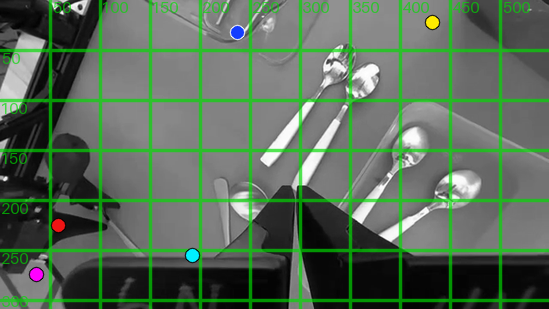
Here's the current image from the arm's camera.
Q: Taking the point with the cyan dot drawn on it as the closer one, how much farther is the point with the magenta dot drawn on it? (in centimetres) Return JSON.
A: {"estimate_cm": 12}
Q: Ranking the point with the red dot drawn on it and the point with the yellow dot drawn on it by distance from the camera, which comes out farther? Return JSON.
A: {"estimate": "point with the red dot drawn on it"}
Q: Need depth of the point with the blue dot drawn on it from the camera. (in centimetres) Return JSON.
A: {"estimate_cm": 34}
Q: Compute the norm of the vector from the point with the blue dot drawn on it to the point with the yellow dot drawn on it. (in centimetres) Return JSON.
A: {"estimate_cm": 21}
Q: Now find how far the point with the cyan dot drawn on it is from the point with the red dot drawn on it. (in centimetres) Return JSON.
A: {"estimate_cm": 20}
